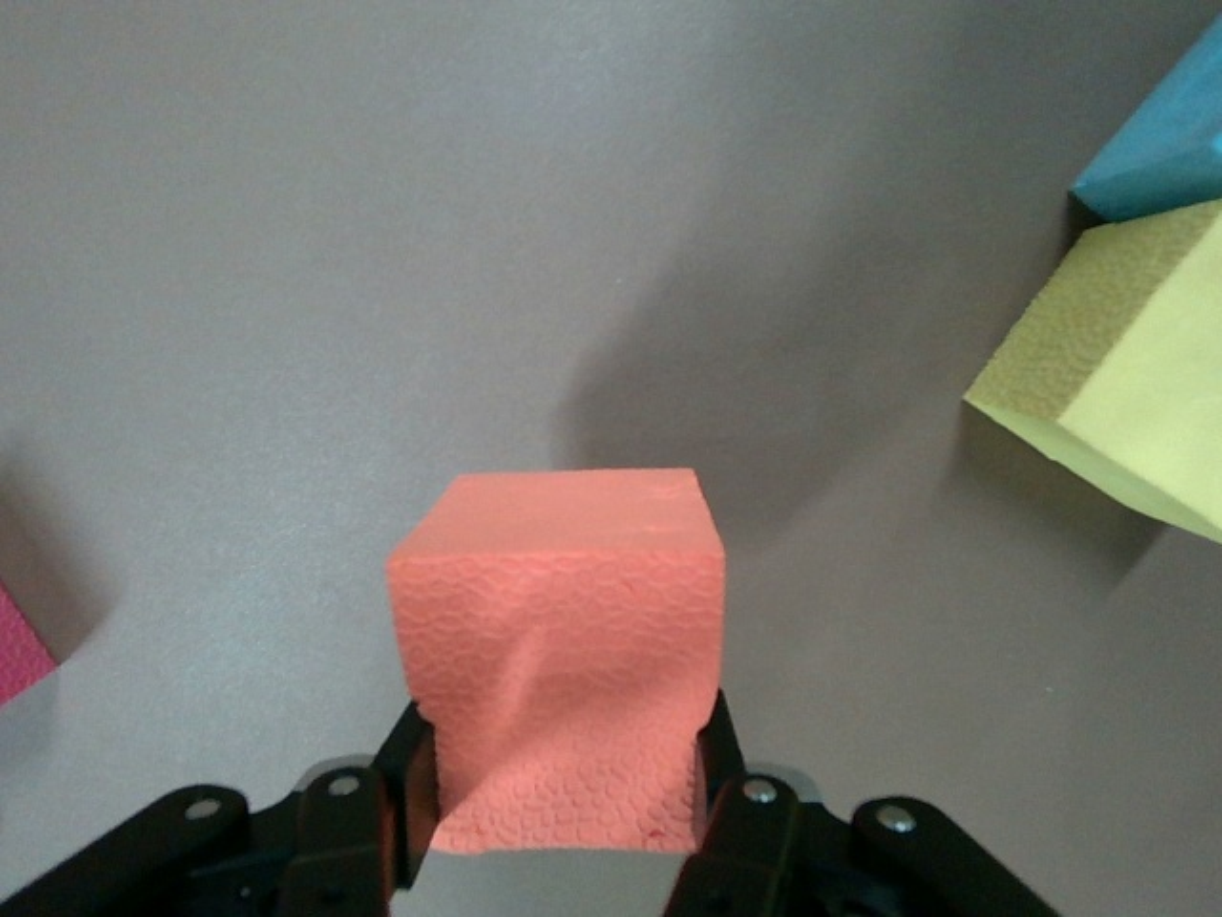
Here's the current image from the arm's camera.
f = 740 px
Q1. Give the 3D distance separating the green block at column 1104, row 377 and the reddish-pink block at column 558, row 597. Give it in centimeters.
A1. 13.8

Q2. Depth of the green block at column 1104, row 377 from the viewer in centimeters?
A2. 17.1

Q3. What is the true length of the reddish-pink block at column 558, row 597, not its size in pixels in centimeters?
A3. 7.9

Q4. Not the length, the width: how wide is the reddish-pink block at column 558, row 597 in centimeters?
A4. 5.6

